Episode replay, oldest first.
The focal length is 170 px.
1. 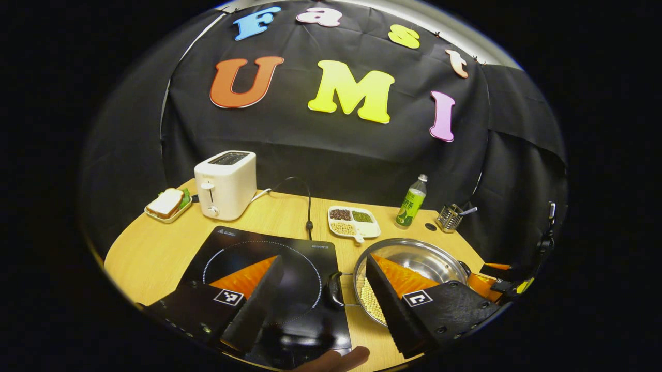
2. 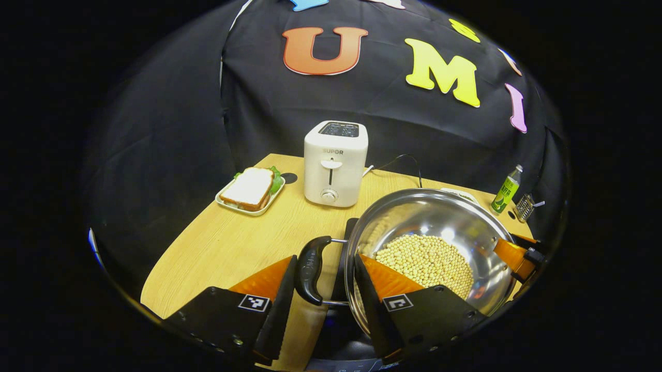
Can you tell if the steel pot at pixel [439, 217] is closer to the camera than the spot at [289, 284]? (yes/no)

No

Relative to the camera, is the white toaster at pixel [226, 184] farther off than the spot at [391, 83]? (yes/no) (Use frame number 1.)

No

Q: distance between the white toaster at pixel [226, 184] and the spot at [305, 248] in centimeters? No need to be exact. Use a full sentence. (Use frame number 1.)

The real-world distance between the white toaster at pixel [226, 184] and the spot at [305, 248] is approximately 25 cm.

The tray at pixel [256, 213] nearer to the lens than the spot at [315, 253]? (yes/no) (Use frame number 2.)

No

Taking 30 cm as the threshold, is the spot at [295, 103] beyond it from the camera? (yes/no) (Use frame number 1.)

Yes

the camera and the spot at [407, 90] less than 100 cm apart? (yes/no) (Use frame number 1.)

Yes

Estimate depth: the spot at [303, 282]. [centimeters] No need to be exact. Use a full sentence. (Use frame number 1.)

The range from the camera to the spot at [303, 282] is 23 cm.

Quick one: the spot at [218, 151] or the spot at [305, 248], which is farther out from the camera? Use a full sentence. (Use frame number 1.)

Measured from the camera, the farther of the spot at [305, 248] and the spot at [218, 151] is the spot at [218, 151].

